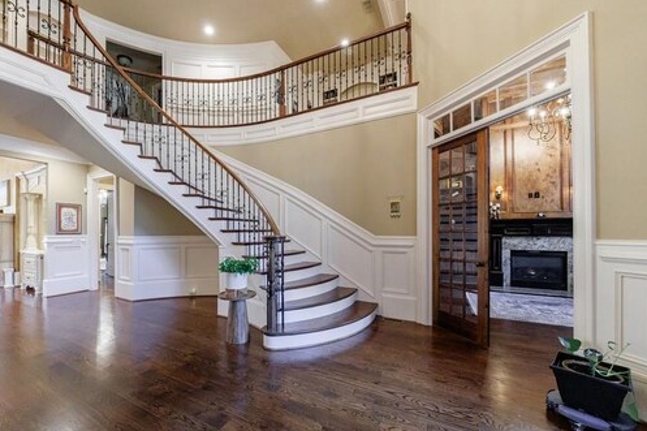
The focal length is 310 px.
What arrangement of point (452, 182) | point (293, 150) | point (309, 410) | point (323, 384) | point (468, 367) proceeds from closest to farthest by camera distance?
point (309, 410) → point (323, 384) → point (468, 367) → point (452, 182) → point (293, 150)

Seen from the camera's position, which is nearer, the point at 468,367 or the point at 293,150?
the point at 468,367

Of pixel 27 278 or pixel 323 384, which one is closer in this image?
pixel 323 384

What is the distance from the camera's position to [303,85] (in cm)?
639

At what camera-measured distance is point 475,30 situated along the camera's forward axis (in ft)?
11.4

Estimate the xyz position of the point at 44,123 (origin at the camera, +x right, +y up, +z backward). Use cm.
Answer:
(-371, 122, -377)

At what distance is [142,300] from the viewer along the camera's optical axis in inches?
203

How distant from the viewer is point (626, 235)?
2.29m

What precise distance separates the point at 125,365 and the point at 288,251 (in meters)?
2.73

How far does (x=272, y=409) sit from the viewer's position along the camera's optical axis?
207 centimetres

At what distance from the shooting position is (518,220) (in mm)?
6827

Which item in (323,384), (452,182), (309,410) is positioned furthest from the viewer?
(452,182)

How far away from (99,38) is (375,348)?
767 cm

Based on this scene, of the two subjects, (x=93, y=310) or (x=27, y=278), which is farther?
(x=27, y=278)

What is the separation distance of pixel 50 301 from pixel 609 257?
7.41 metres

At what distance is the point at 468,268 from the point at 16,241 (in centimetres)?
907

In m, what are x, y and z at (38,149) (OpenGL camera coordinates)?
(-5.11, 1.18, -5.03)

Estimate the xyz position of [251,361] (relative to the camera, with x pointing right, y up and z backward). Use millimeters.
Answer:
(-701, -1396, -2828)

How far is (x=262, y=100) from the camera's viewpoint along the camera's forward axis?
6.61 meters

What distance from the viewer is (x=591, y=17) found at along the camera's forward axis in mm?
2489

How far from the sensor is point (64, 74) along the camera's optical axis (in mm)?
3416

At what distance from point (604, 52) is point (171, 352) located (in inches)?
170

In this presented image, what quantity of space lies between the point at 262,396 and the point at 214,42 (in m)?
7.52
